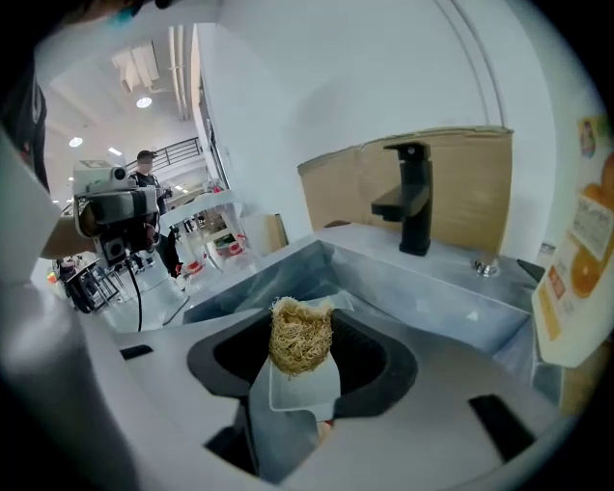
Let me know the depth of the surface at <271, 172>. Use mm. Format: JSON
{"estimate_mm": 751}
Can you tell how far the scrubber @ <300, 338> is from the camera (mm)? Format: JSON
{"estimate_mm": 87}
At what distance from the camera does the surface at <234, 259> appear (mm)? Format: JSON
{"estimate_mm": 732}
In this picture, how far from the camera is the surface at <328, 228> (mm)? Format: JSON
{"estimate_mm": 406}
Less than 76 millimeters between the lens and the surface at <424, 294>? Format: JSON
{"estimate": false}
Find the depth of the surface at <260, 184>. Use mm. Format: JSON
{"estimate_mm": 976}
